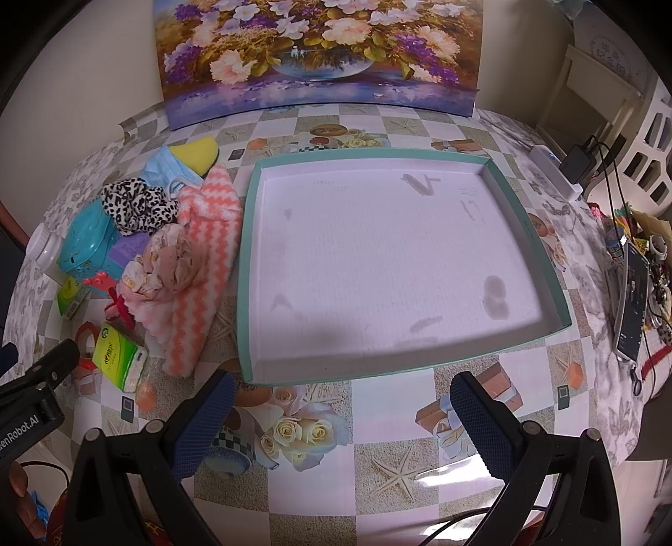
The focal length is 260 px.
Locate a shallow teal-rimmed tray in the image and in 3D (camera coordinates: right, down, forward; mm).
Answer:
(245,261), at (-78, -29, 201)

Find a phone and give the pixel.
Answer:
[631,302]

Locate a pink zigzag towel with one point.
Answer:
(206,270)

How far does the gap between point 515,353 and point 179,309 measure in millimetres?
302

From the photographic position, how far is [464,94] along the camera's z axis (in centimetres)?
32.3

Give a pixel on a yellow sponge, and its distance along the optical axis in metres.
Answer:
(196,153), 0.262 metres

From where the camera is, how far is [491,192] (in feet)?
0.88

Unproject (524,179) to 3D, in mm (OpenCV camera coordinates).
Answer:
(284, -180, 293)

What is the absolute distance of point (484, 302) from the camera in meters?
0.21

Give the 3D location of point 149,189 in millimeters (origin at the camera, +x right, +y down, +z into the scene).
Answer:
(-187, -104, 186)

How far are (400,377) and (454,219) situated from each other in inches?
6.83

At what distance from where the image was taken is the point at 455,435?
168 millimetres

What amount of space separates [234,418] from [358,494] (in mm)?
113

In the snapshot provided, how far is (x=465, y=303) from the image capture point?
8.30 inches

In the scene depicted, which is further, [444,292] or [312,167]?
[312,167]

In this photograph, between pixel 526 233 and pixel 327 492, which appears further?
pixel 526 233

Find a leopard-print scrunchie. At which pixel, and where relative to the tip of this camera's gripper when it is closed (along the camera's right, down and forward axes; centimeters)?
(134, 206), offset (-19.6, -12.1, 4.7)

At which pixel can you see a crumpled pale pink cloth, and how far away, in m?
[172, 261], 0.200 m

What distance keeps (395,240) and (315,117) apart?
0.27 metres

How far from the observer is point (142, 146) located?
0.35 meters

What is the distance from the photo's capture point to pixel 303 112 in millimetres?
342

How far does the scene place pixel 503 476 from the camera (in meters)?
0.05

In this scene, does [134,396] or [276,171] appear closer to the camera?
[134,396]
